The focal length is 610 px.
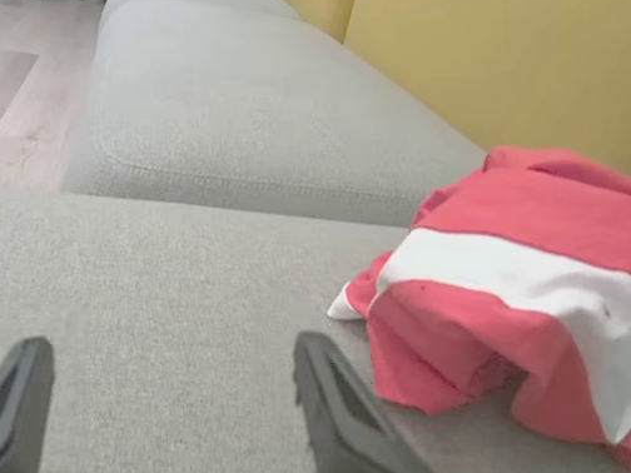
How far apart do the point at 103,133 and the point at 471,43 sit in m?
0.66

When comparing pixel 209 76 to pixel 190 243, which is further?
pixel 209 76

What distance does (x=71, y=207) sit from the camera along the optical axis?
436 millimetres

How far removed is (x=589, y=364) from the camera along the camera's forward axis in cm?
25.8

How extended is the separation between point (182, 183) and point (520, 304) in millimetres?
451

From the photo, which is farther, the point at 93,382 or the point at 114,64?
the point at 114,64

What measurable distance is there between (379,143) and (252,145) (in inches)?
6.53

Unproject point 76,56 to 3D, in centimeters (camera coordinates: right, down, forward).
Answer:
(-91.7, -70.7, 230.9)

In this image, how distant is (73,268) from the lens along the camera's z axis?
0.34 metres

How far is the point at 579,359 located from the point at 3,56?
2310mm

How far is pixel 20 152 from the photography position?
1392 mm

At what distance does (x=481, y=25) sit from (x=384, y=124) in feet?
1.11

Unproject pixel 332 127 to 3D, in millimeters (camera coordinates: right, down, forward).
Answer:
(16, -132, 786)

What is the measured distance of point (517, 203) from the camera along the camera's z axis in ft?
0.97

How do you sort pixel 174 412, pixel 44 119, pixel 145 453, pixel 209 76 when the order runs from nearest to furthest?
pixel 145 453 → pixel 174 412 → pixel 209 76 → pixel 44 119

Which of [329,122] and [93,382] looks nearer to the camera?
[93,382]

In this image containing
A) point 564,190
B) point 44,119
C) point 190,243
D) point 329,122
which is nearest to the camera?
point 564,190

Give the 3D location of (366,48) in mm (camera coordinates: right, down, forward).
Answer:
(107, -437, 1539)

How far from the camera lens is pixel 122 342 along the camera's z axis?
29.4 centimetres

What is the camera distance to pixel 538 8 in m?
0.96

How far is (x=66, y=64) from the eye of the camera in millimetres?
2180

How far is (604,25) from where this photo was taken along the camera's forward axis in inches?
32.67

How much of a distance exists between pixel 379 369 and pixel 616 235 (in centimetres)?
11.1
